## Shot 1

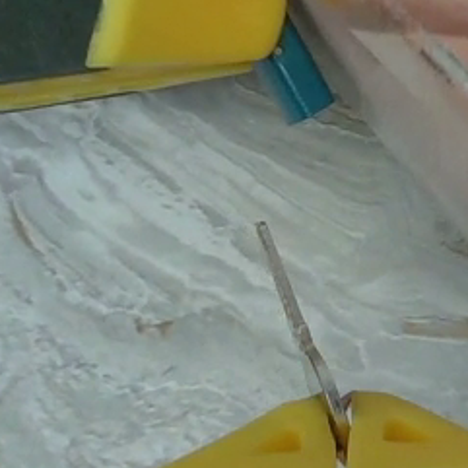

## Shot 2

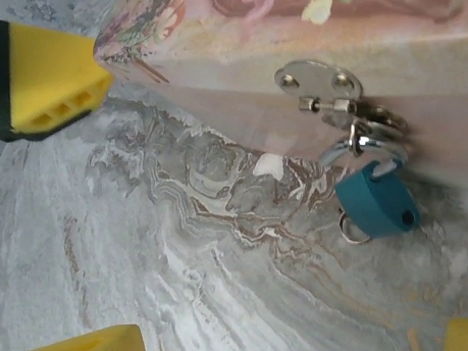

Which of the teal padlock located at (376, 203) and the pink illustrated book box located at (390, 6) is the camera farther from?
The teal padlock.
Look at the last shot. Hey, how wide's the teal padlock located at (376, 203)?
0.9 in.
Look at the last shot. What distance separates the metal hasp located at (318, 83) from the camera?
3.5 in.
